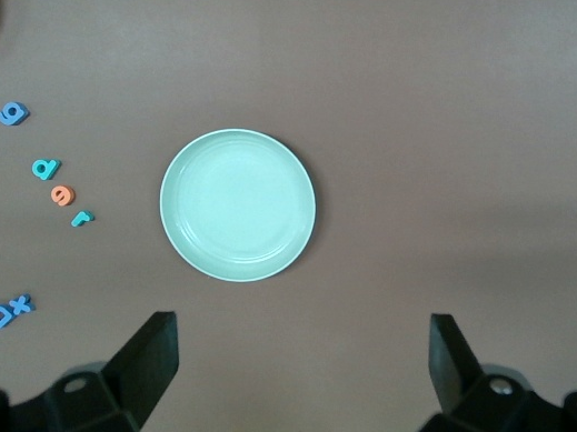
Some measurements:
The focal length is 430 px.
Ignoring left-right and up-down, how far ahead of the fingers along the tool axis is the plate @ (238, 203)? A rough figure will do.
approximately 0.40 m
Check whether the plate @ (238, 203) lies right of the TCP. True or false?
false
